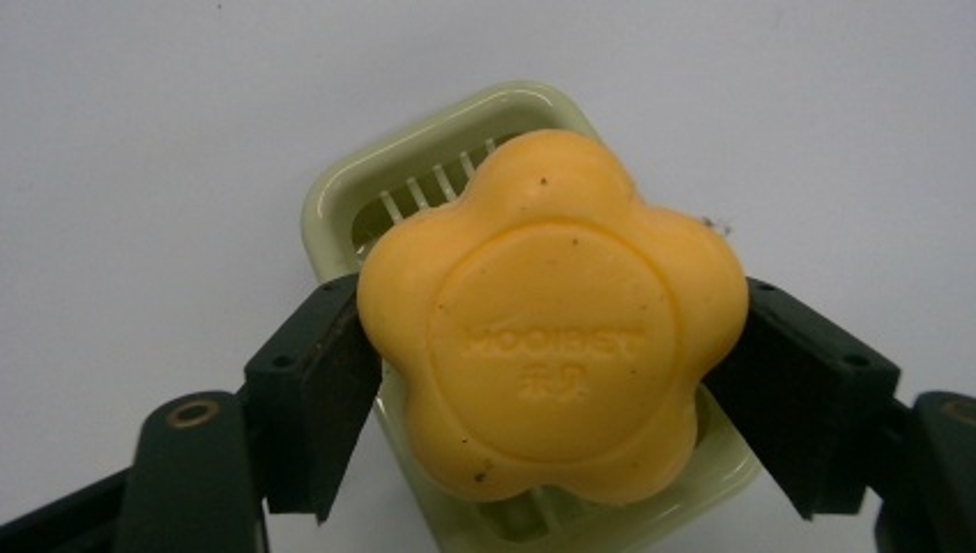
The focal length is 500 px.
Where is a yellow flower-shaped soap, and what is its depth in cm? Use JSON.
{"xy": [553, 302], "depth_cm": 6.9}
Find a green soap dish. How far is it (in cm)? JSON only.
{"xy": [403, 176], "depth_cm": 14.6}
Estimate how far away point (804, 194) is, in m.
0.163
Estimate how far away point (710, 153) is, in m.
0.169
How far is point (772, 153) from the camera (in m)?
0.168
